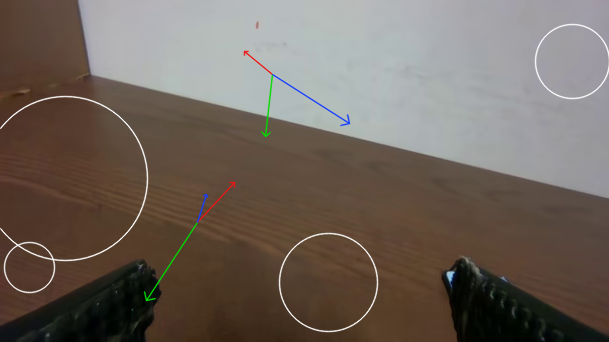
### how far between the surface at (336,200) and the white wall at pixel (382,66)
27.6 cm

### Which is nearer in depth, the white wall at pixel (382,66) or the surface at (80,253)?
The surface at (80,253)

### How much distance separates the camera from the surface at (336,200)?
42.7 cm

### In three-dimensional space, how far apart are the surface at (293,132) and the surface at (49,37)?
47.4 cm

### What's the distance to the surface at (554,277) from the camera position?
37.1 cm

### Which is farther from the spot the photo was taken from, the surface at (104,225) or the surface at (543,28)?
The surface at (543,28)

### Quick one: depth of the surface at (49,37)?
55.4 cm

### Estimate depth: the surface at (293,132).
59.0 cm

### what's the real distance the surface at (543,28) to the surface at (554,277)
38.1 cm

